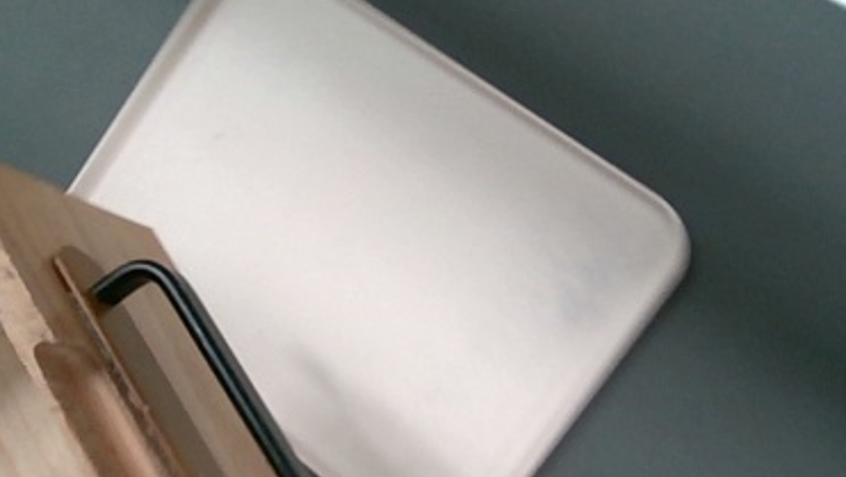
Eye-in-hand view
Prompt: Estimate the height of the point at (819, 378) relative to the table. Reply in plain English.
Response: Relative to the table, the height of the point at (819, 378) is 0.0 centimeters.

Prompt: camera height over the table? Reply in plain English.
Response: The lens's height over the table is 55.6 centimeters.

